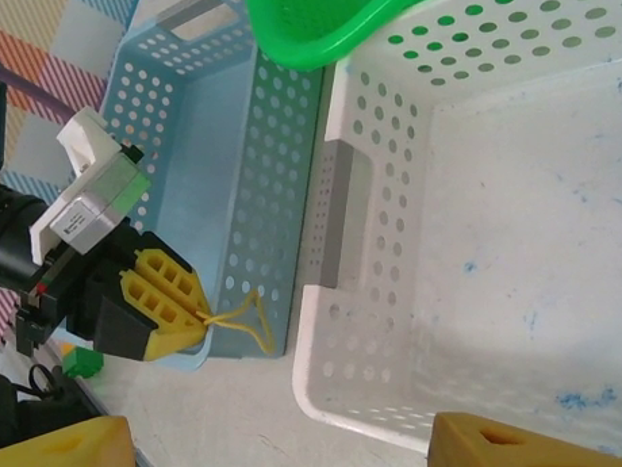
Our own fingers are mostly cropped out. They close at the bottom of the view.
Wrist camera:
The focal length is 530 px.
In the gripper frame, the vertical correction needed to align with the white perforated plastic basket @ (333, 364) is 10.4 cm down.
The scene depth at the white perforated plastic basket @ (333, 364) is 27.3 cm.
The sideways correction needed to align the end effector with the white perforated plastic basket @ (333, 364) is 3.0 cm right.
